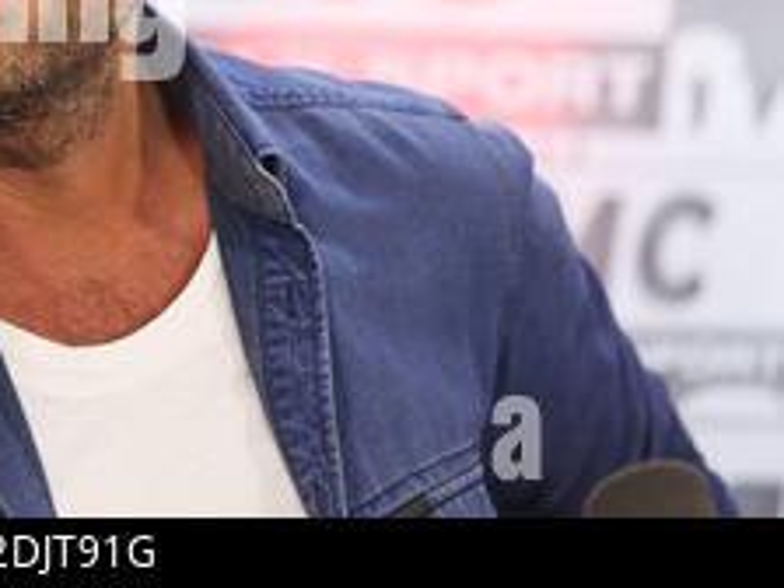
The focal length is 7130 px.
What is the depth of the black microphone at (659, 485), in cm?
237.9
